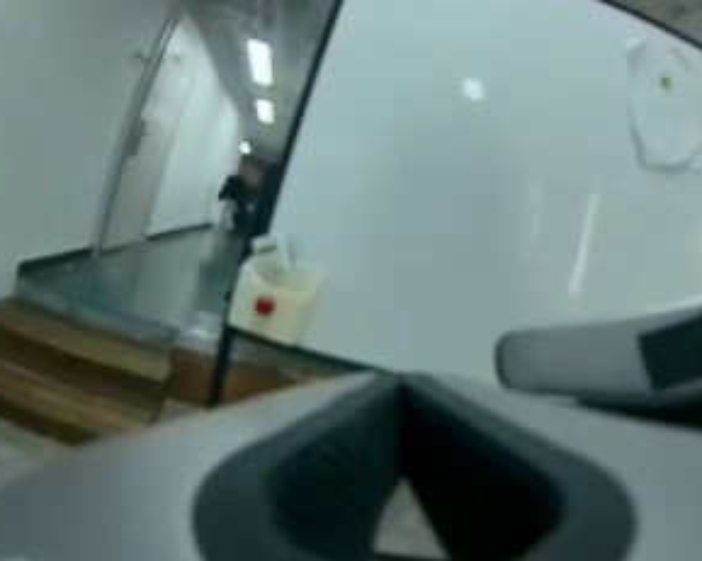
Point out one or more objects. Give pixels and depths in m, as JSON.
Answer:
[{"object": "whiteboard", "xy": [513, 180], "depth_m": 0.628}]

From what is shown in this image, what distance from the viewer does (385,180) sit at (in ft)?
2.122

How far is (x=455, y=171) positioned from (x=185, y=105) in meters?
3.717

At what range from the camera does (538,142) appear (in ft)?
2.012

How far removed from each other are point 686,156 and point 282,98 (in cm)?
452.9

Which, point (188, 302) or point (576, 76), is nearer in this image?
point (576, 76)

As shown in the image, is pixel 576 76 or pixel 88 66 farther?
pixel 88 66

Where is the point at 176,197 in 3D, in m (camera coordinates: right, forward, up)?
(-2.045, 4.028, 0.885)

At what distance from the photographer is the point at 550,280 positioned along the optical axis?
25.56 inches

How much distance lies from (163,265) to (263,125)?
2654 millimetres

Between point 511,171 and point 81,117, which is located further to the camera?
point 81,117

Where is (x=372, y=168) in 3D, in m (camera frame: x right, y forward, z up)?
(0.038, 0.646, 0.203)

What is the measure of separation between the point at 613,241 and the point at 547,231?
153 mm

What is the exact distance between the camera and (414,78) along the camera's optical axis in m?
0.615

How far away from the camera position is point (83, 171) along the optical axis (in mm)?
2090

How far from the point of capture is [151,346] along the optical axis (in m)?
1.857

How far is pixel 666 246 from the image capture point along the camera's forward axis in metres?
0.621

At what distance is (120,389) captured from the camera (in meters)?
1.567
